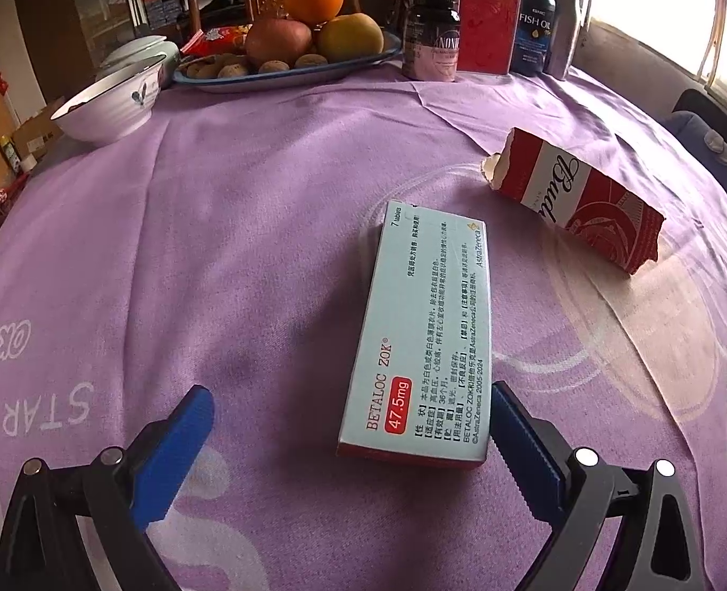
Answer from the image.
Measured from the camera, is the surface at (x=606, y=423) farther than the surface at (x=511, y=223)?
no
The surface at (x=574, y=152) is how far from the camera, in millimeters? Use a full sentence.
Looking through the camera, the surface at (x=574, y=152) is about 224 millimetres away.
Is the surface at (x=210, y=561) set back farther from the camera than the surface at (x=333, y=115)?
no
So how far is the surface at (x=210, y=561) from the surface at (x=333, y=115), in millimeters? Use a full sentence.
The vector from the surface at (x=210, y=561) to the surface at (x=333, y=115) has a length of 279 millimetres.
